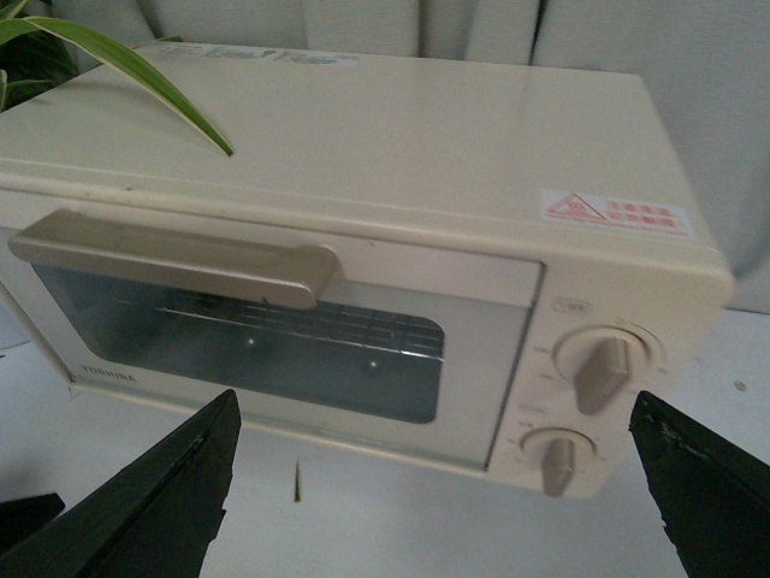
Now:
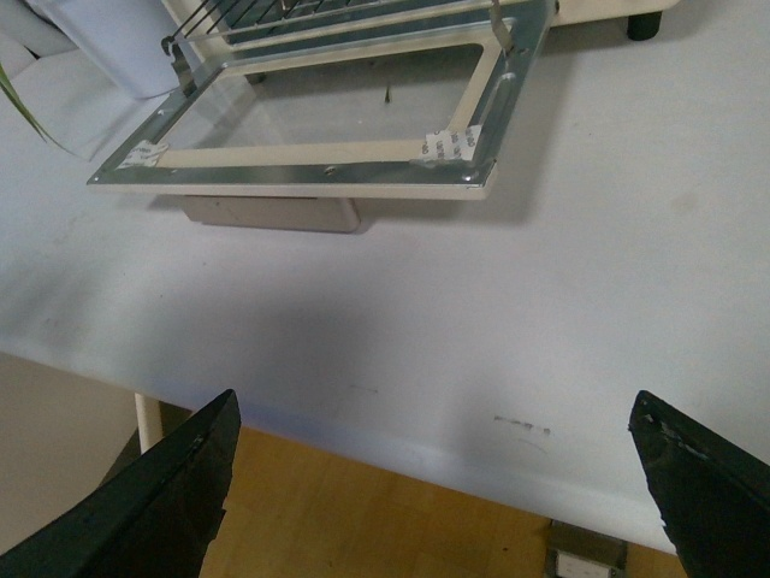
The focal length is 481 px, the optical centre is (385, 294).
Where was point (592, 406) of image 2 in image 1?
out of view
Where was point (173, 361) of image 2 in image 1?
out of view
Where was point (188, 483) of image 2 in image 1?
on the gripper
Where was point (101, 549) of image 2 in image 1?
on the gripper
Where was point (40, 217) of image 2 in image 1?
out of view
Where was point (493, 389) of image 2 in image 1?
out of view
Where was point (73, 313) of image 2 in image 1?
out of view
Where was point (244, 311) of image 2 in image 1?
out of view
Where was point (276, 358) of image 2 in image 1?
out of view
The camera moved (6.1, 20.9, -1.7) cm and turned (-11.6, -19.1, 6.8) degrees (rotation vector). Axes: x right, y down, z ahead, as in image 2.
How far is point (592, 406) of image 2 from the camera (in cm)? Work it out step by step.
Match in image 1: out of view, so can't triangulate
Depth by eye ≈ 18.2 cm
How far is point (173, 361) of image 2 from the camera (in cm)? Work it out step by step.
Match in image 1: out of view, so can't triangulate
Depth by eye ≈ 27.6 cm
